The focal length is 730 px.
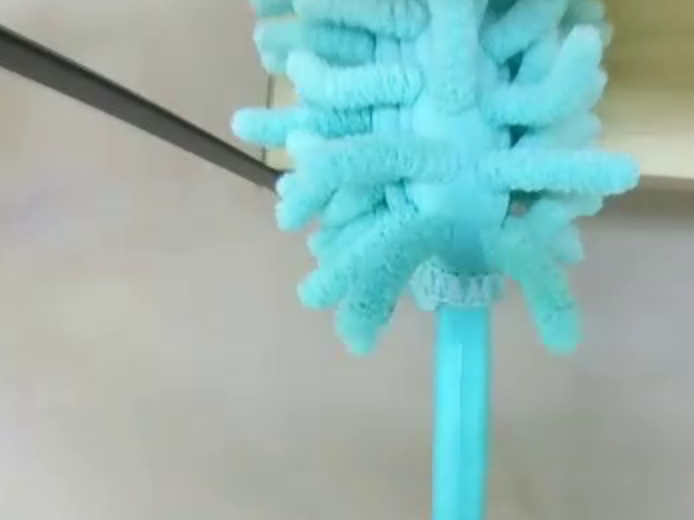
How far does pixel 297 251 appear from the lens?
395 mm

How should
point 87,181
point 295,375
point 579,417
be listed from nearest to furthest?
point 579,417 < point 295,375 < point 87,181

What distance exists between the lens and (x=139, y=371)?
43.4 cm

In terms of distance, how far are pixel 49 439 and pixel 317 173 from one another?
41.9 cm

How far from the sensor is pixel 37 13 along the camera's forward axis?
0.500 metres

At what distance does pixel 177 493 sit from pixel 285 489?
0.250 feet

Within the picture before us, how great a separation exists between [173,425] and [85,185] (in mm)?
169

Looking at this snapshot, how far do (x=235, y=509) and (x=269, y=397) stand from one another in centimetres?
7.1

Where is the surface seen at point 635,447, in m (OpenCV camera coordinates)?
(0.134, 0.085, 0.314)

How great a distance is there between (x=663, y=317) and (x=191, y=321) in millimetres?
259

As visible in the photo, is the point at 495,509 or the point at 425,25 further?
the point at 495,509

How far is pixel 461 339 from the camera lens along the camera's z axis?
122mm

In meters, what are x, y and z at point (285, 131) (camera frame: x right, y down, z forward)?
(-0.011, -0.024, 0.132)

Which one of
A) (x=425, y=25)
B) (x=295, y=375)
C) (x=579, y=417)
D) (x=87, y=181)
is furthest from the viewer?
(x=87, y=181)

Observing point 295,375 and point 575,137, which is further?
point 295,375

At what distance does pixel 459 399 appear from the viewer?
0.122 meters

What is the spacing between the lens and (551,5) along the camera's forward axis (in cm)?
11.5

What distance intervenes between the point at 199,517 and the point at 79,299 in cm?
16.2

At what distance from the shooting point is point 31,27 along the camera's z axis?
1.647 ft

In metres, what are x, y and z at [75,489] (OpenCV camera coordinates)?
(-0.186, 0.148, 0.452)

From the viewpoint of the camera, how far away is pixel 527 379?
1.110ft

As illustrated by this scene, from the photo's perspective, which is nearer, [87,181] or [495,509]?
[495,509]

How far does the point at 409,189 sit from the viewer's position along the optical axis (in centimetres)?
11.9
